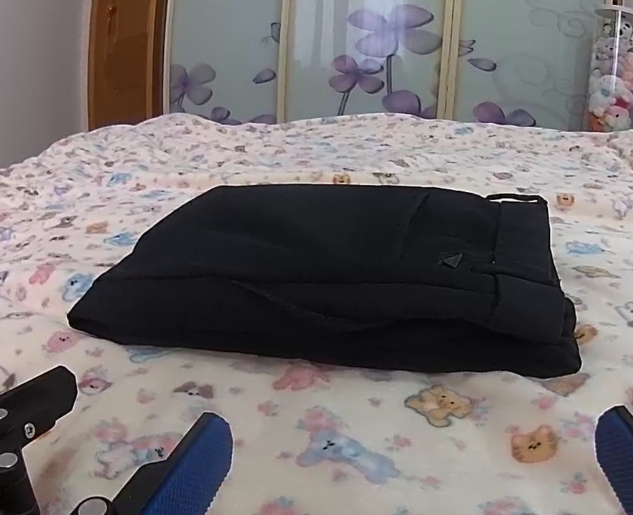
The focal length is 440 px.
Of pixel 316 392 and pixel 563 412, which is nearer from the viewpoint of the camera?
pixel 563 412

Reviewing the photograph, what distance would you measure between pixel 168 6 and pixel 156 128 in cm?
160.6

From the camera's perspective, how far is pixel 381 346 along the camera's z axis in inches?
9.15

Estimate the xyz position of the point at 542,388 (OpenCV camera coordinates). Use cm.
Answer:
(11.2, 6.6, 19.4)

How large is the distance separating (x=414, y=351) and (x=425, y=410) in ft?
0.12

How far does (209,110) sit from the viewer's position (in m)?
2.41

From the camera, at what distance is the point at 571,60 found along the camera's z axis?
1.87m

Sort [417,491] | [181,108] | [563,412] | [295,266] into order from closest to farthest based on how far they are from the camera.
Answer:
[417,491]
[563,412]
[295,266]
[181,108]

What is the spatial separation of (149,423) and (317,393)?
0.09 metres

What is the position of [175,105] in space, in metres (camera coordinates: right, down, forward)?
(-0.872, -0.897, 2.445)

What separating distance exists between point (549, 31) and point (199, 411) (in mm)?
2408

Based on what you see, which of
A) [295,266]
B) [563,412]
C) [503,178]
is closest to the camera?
[563,412]

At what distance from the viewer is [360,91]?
7.215 feet

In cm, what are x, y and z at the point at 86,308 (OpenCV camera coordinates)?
(-16.5, 3.2, 28.1)

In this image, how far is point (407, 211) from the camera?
359 mm

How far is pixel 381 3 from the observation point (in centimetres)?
200.5

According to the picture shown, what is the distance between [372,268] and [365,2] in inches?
87.38

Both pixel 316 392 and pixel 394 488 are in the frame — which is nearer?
pixel 394 488

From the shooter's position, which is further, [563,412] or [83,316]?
[83,316]

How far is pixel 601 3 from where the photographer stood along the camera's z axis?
1.71 m

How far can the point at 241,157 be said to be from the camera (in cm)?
83.3

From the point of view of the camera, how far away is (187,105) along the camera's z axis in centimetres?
242.9

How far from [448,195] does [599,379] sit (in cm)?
22.0
